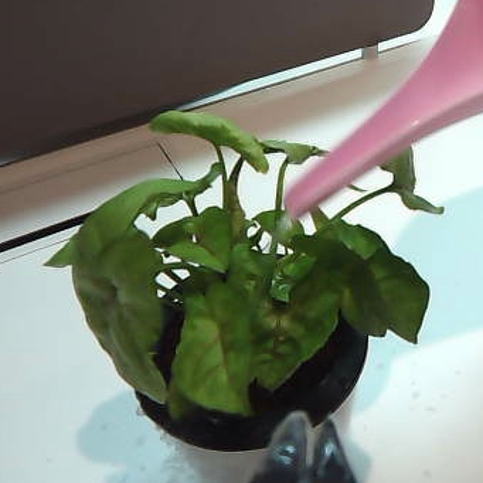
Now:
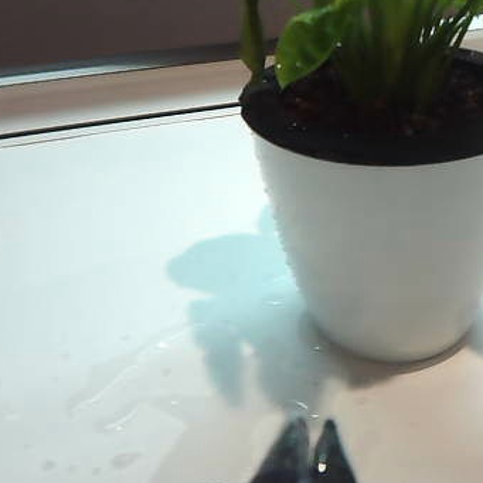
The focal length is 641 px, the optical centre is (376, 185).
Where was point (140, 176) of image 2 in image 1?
[26, 329]
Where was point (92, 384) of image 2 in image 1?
out of view
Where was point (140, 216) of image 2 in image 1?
[38, 381]
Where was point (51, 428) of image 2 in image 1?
out of view
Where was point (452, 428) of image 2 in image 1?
out of view
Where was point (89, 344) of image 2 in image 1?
out of view
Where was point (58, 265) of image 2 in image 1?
out of view
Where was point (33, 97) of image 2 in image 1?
out of view
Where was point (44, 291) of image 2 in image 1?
out of view
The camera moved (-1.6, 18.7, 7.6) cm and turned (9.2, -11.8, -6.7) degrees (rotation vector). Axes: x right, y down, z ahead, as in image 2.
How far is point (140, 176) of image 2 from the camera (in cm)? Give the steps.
Same point in image 1: (26, 329)
Lens distortion: small
With the camera's turn undone = (26, 329) rotated by (-9.2, 11.8, 6.7) degrees = (152, 391)
Parallax in y = 391 − 176 = 215 px
Pixels from centre = 391 − 185 = 206 px
Depth = (focal length × move down − pixels from centre × move ahead) / parallax = (641 × 18.7 − 206 × 7.6) / 215 = (11986.7 − 1565.6) / 215 = 10421.1 / 215 = 48.5 cm
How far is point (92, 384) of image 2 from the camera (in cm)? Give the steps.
Same point in image 1: out of view, so can't triangulate
Depth ≈ 31.0 cm
